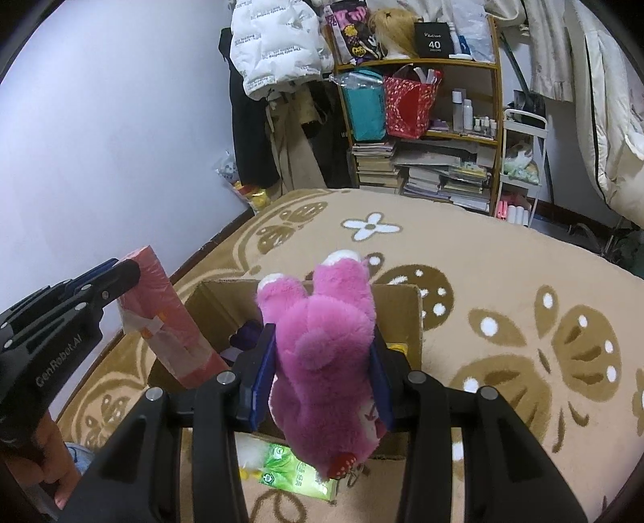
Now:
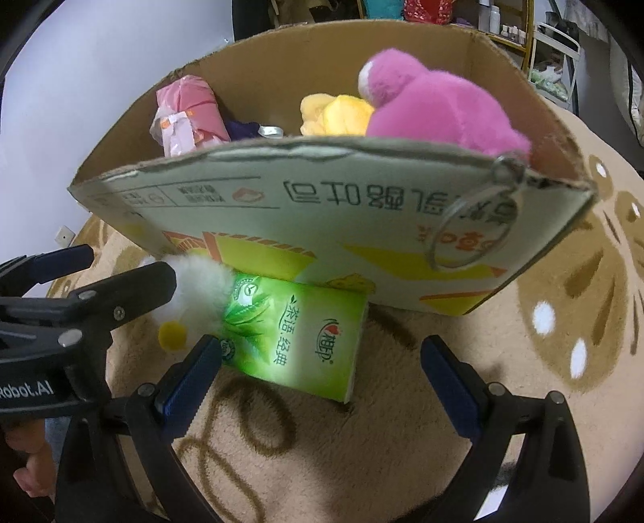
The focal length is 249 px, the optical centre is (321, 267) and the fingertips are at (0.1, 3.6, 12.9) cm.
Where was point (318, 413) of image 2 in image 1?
[318, 505]
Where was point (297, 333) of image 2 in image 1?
[306, 473]
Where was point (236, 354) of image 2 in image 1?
[275, 480]
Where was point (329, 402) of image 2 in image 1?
[323, 500]
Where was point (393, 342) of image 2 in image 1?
[357, 472]
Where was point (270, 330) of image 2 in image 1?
[292, 470]
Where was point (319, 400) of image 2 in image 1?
[318, 500]
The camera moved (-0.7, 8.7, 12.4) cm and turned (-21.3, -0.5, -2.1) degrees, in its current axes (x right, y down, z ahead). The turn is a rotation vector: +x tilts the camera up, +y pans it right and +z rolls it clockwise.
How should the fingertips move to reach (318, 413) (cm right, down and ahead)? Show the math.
Match in image 1: (318, 505)
Lens distortion: too large to triangulate
Estimated depth ~ 12.0 cm
Right of the camera ~ -0.2 cm
Down from the camera ~ 8.1 cm
From the fingertips = (right, down, depth) - fingertips = (-0.2, 8.1, 12.0) - (0.1, 3.6, 12.9) = (-0.3, 4.5, -0.9) cm
Would closing now pinch that exact spot? no
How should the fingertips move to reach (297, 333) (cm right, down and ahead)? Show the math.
Match in image 1: (306, 473)
Lens distortion: too large to triangulate
Estimated depth ~ 11.2 cm
Right of the camera = (x - centre x) * depth / focal length = (297 - 321) * 11.2 / 249 = -1.1 cm
Down from the camera = (y - centre y) * depth / focal length = (333 - 267) * 11.2 / 249 = 3.0 cm
From the fingertips = (right, down, depth) - fingertips = (-1.1, 3.0, 11.2) - (0.1, 3.6, 12.9) = (-1.2, -0.6, -1.7) cm
Would closing now pinch that exact spot? yes
